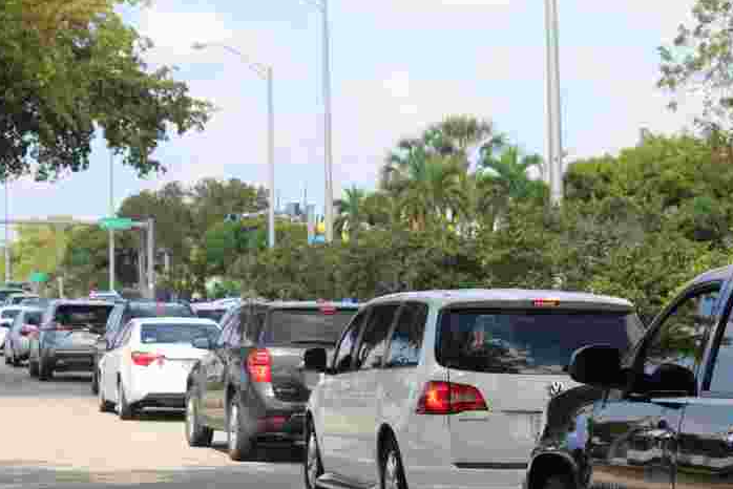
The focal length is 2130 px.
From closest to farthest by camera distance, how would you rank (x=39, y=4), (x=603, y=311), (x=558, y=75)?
1. (x=603, y=311)
2. (x=558, y=75)
3. (x=39, y=4)

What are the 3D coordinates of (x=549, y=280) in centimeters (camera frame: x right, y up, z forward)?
(262, -52, 3039)

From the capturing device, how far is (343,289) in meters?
46.3

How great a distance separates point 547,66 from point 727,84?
17.7m

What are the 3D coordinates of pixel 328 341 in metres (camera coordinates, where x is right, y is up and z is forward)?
(-0.39, -1.00, 21.89)

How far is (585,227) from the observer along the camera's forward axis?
30.2m

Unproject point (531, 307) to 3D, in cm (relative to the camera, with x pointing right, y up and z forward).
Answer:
(115, -44, 1479)

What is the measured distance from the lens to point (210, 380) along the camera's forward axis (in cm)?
2375

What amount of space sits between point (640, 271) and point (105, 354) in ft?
28.2

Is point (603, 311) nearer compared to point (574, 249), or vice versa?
point (603, 311)

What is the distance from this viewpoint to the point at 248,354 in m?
21.9

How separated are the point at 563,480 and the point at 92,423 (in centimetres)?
1918

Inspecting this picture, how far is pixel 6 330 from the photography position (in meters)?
59.5

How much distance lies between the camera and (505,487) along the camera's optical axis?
47.8ft

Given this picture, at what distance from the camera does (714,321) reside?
9.20m

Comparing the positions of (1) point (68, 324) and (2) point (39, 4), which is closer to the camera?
(2) point (39, 4)

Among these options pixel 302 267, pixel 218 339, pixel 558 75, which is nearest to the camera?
pixel 218 339

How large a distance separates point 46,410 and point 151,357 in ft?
12.3

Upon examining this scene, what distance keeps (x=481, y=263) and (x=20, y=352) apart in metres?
20.5

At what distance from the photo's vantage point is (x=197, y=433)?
24.7 metres

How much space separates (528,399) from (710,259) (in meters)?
14.0

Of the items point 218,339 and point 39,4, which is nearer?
point 218,339

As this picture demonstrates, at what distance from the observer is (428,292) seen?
15.7 meters
